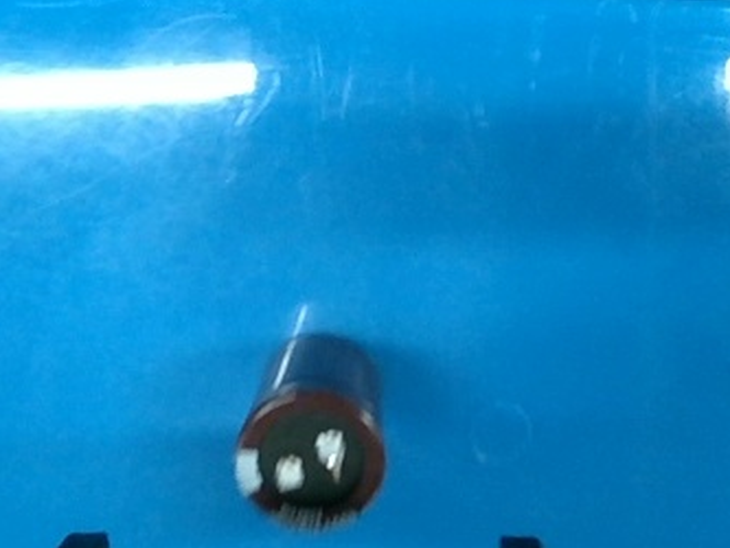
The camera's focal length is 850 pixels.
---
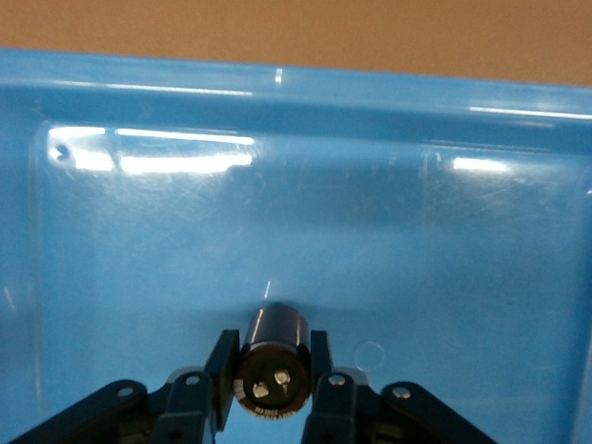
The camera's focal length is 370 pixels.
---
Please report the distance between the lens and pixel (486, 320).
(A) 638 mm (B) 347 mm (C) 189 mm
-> (C) 189 mm
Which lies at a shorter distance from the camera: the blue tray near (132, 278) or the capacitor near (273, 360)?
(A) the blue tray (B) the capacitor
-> (B) the capacitor
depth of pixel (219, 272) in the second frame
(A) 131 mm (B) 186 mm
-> (B) 186 mm
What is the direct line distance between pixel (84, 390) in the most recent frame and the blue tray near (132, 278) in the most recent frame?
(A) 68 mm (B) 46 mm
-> (A) 68 mm
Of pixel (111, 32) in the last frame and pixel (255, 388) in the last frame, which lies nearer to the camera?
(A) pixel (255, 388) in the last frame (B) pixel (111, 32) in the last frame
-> (A) pixel (255, 388) in the last frame
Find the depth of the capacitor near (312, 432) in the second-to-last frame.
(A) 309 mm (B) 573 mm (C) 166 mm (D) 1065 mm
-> (C) 166 mm
